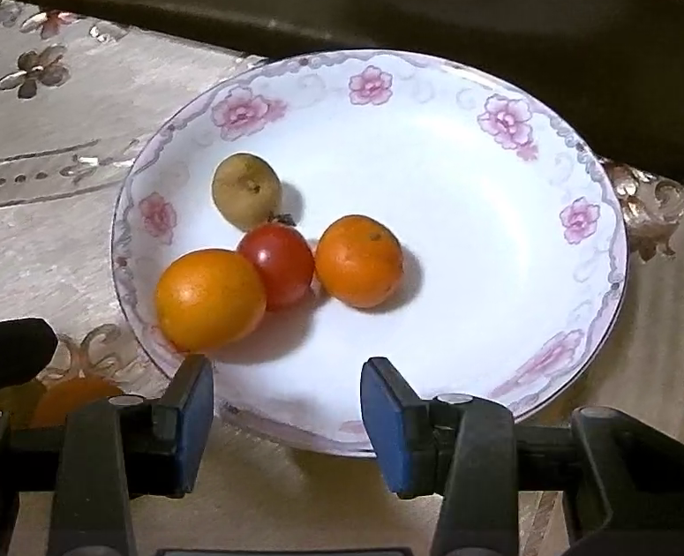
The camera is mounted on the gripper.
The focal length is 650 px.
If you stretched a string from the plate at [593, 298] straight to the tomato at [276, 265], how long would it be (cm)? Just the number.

10.6

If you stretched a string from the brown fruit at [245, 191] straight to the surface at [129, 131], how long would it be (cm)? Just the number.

9.3

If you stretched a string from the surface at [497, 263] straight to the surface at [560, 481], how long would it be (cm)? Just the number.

15.6

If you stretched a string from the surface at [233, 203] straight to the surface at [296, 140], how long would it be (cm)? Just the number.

5.2

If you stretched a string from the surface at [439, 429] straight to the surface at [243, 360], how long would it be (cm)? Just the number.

11.9

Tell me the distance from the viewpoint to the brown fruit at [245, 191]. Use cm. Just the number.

23.4

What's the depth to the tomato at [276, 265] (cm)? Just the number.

21.4

